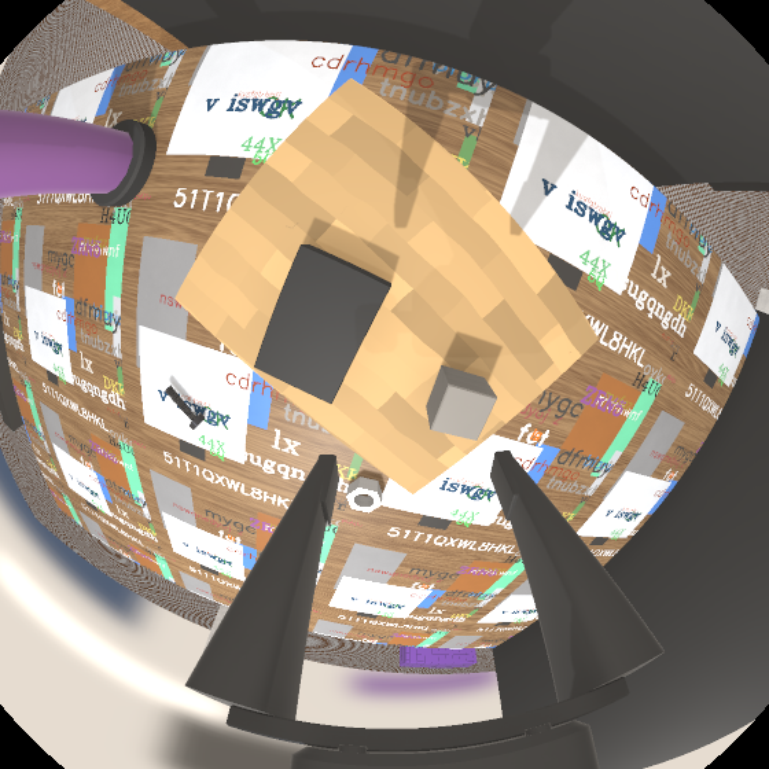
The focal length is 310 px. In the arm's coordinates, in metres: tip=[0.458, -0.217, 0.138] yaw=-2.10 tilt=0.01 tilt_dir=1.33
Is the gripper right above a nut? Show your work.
Nut: pixel (364, 500)
Spot straight below the gripper: (406, 359)
Gap right in the picture ≈ -0.042 m
Gap up in the picture ≈ -0.152 m
Picture right, in the arm's axes = (cos(yaw), sin(yaw)) = (cos(-2.10), sin(-2.10)) = (-0.505, -0.863)
Picture up, in the arm's axes = (-sin(yaw), cos(yaw)) = (0.863, -0.505)
Move = gap right · picture right + gap up · picture up = -0.042 · (-0.505, -0.863) + (-0.152) · (0.863, -0.505) = (-0.110, 0.113) m
Target = tip + move = (0.458, -0.217) + (-0.110, 0.113) = (0.348, -0.104) m
Distance to move = √((-0.110)² + 0.113²) = 0.158 m
Lined up (within 0.02 m)? 0.158 ≥ 0.02, so no
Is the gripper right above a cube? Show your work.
Cube: pixel (459, 403)
Spot straight below the gripper: (406, 359)
Gap right in the picture ≈ 0.038 m
Gap up in the picture ≈ -0.019 m
Picture right, in the arm's axes = (cos(yaw), sin(yaw)) = (cos(-2.10), sin(-2.10)) = (-0.505, -0.863)
Picture up, in the arm's axes = (-sin(yaw), cos(yaw)) = (0.863, -0.505)
Move = gap right · picture right + gap up · picture up = 0.038 · (-0.505, -0.863) + (-0.019) · (0.863, -0.505) = (-0.036, -0.023) m
Target = tip + move = (0.458, -0.217) + (-0.036, -0.023) = (0.422, -0.240) m
Distance to move = √((-0.036)² + (-0.023)²) = 0.043 m
Lined up (within 0.02 m)? 0.043 ≥ 0.02, so no
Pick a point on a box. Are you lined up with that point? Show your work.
Box: pixel (320, 322)
Spot straight below the gripper: (406, 359)
Gap right in the picture ≈ -0.061 m
Gap up in the picture ≈ 0.039 m
Picture right, in the arm's axes = (cos(yaw), sin(yaw)) = (cos(-2.10), sin(-2.10)) = (-0.505, -0.863)
Picture up, in the arm's axes = (-sin(yaw), cos(yaw)) = (0.863, -0.505)
Move = gap right · picture right + gap up · picture up = -0.061 · (-0.505, -0.863) + 0.039 · (0.863, -0.505) = (0.064, 0.033) m
Target = tip + move = (0.458, -0.217) + (0.064, 0.033) = (0.522, -0.184) m
Distance to move = √(0.064² + 0.033²) = 0.072 m
Lined up (within 0.02 m)? 0.072 ≥ 0.02, so no
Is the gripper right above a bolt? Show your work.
Bolt: pixel (186, 408)
Spot straight below the gripper: (406, 359)
Gap right in the picture ≈ -0.217 m
Gap up in the picture ≈ -0.042 m
Picture right, in the arm's axes = (cos(yaw), sin(yaw)) = (cos(-2.10), sin(-2.10)) = (-0.505, -0.863)
Picture up, in the arm's axes = (-sin(yaw), cos(yaw)) = (0.863, -0.505)
Move = gap right · picture right + gap up · picture up = -0.217 · (-0.505, -0.863) + (-0.042) · (0.863, -0.505) = (0.073, 0.208) m
Target = tip + move = (0.458, -0.217) + (0.073, 0.208) = (0.531, -0.009) m
Distance to move = √(0.073² + 0.208²) = 0.220 m
Lined up (within 0.02 m)? 0.220 ≥ 0.02, so no
